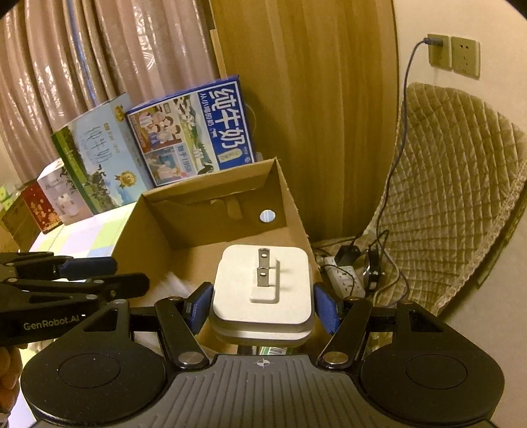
Looking at this photo, is the cardboard box at pixel x=97, y=149 or the white plug adapter at pixel x=262, y=299 farther from where the picture was taken?
Answer: the cardboard box
How wide does the white plug adapter at pixel x=262, y=299 measure, in cm?
Answer: 5.1 cm
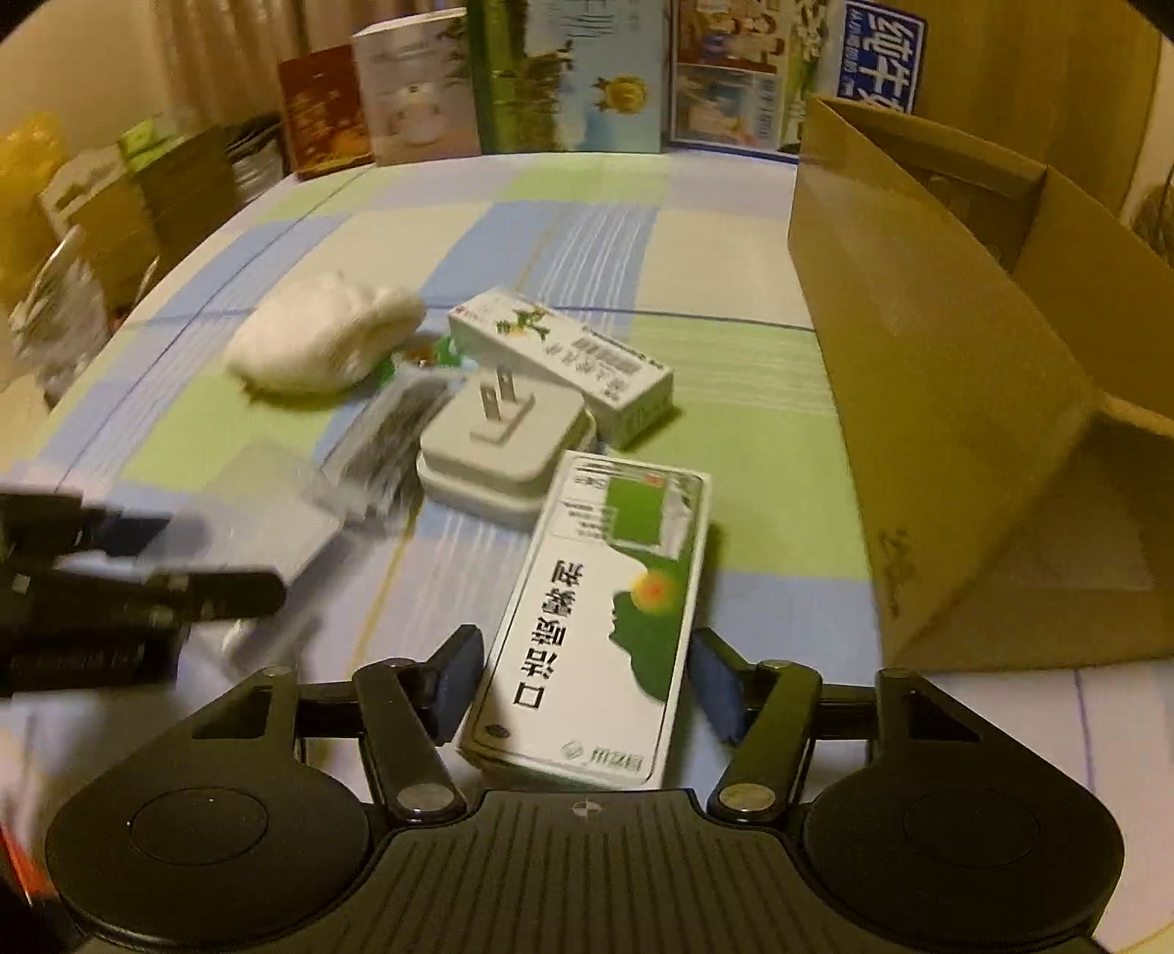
How wide does the white carton at pixel x=580, y=684 measure, in cm?
Answer: 4.6 cm
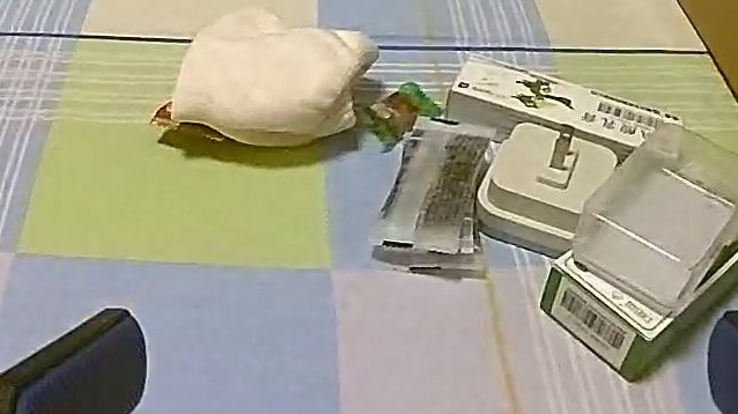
How wide does the soft white cloth at pixel x=262, y=81 measure, in cm?
Answer: 8.7 cm
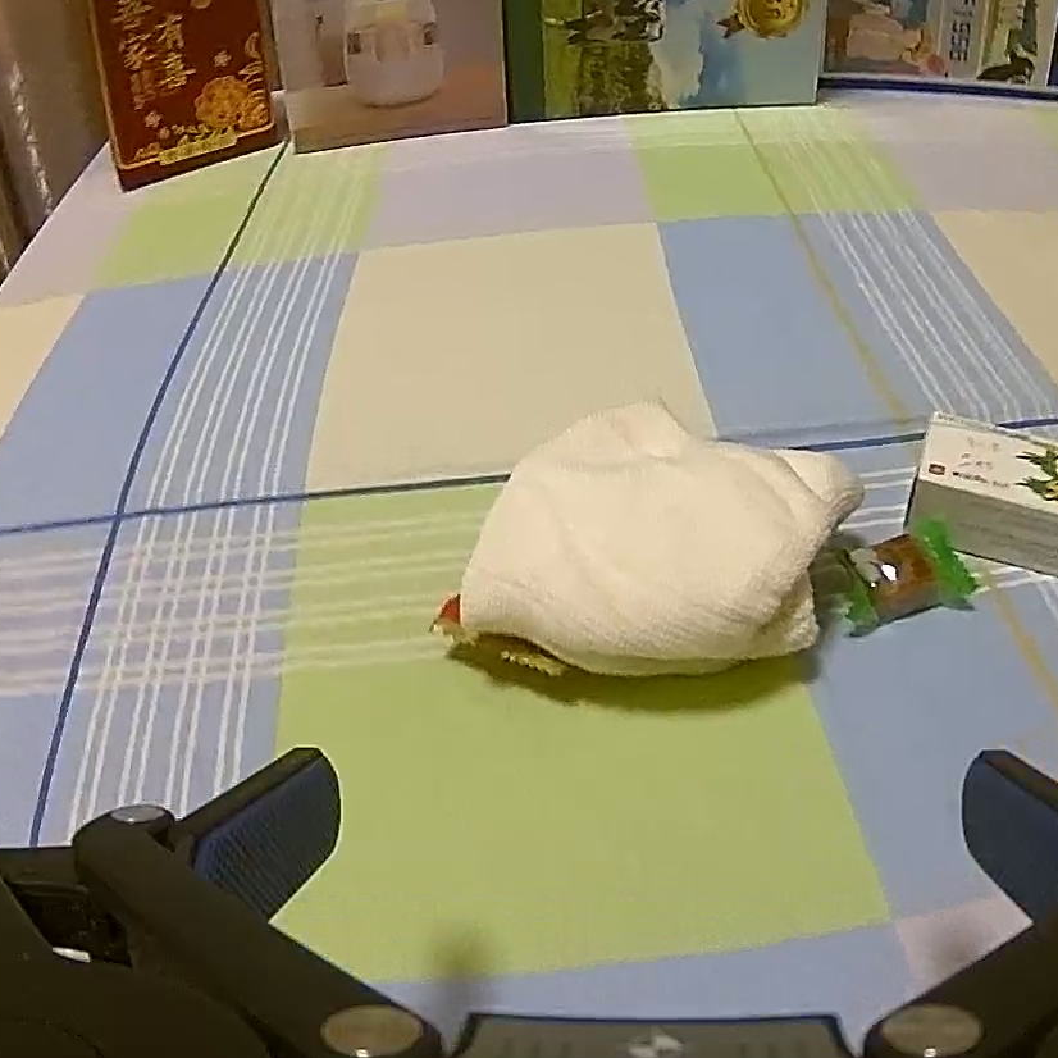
How wide does the white cloth at pixel x=630, y=548 measure, in cm?
Answer: 8.6 cm
